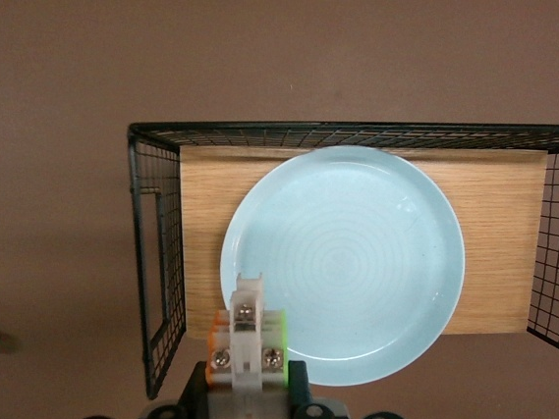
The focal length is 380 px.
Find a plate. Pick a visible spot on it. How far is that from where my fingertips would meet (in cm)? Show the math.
Where the fingertips would meet: pixel (251, 383), depth: about 16.4 cm
Plate: pixel (349, 233), depth: about 29.5 cm
Forward = object depth - fingertip depth = 29.5 - 16.4 = 13.1 cm
Right of the fingertips: about 6.7 cm
Down from the fingertips: about -6.7 cm
Distance = sqrt(forward^2 + right^2 + down^2) = sqrt(13.1^2 + 6.7^2 + (-6.7)^2) = 16.2 cm
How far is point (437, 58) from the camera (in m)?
0.431
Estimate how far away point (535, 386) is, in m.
0.510
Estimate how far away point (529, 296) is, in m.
0.315
